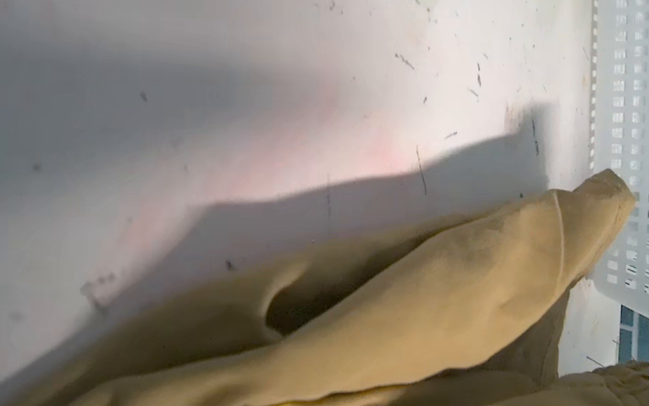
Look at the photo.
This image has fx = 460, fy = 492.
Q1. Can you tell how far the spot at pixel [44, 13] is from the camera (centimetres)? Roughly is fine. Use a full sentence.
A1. In this image, the depth of the spot at pixel [44, 13] is roughly 9 centimetres.

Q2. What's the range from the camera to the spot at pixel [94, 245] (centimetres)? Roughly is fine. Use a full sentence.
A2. The camera sees the spot at pixel [94, 245] at a depth of 10 centimetres.

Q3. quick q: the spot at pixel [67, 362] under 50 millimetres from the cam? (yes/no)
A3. No.

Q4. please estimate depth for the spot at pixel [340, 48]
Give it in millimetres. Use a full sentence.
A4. The range from the camera to the spot at pixel [340, 48] is 136 millimetres.

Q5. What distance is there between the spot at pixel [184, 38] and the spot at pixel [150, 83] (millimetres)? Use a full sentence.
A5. The distance separating the spot at pixel [184, 38] and the spot at pixel [150, 83] is roughly 12 millimetres.

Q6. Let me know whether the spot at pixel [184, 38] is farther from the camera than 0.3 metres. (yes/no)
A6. No.

